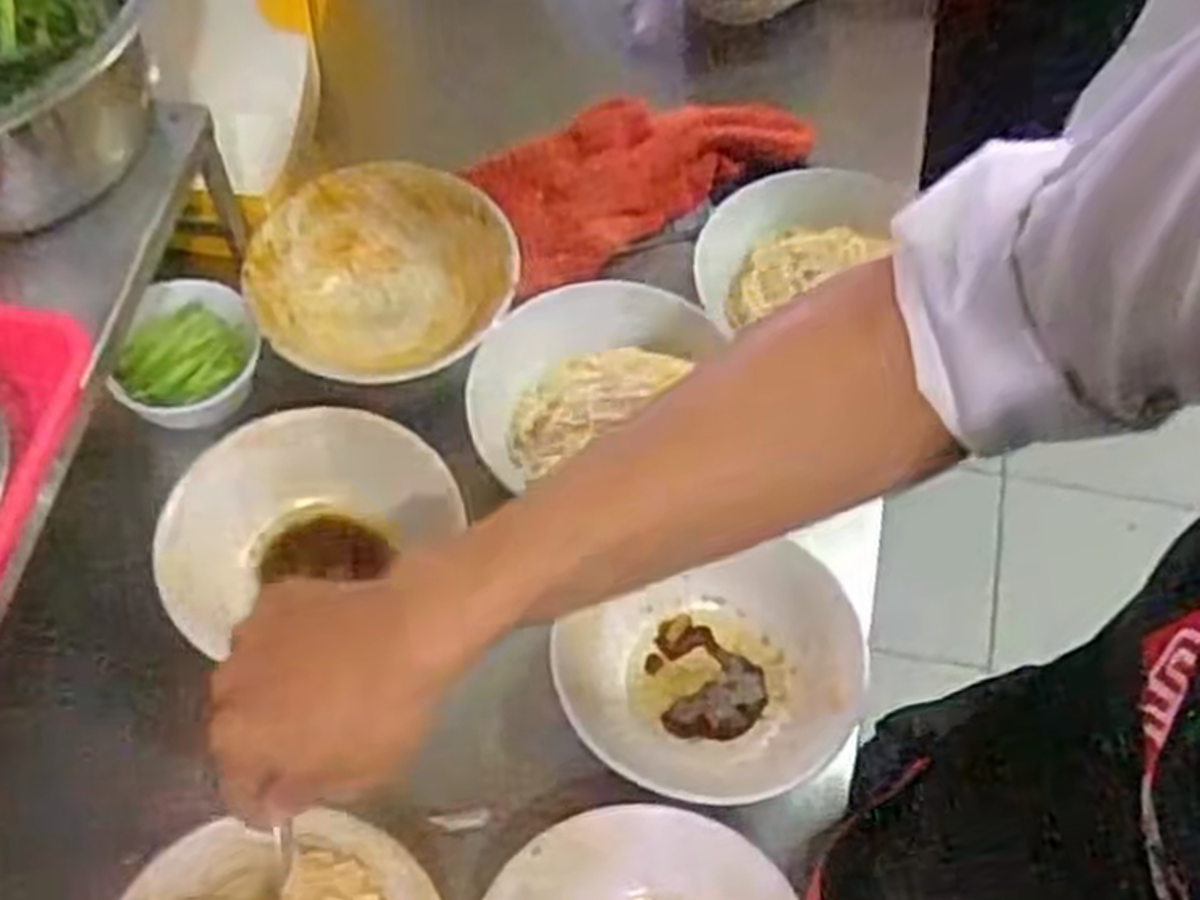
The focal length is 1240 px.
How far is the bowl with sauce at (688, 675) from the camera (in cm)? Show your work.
Endpoints: (576, 737), (865, 633)
Real size: about 15.8 cm
Apparent size = sqrt((865 - 576)^2 + (737 - 633)^2) = 307 px
Distance = focal length * real size / apparent size = 1240 * 15.8 / 307 = 63.8 cm
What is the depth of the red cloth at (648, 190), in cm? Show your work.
Endpoints: (519, 283), (813, 132)
Real size: about 21.4 cm
Apparent size = sqrt((813 - 519)^2 + (283 - 132)^2) = 331 px
Distance = focal length * real size / apparent size = 1240 * 21.4 / 331 = 80.2 cm
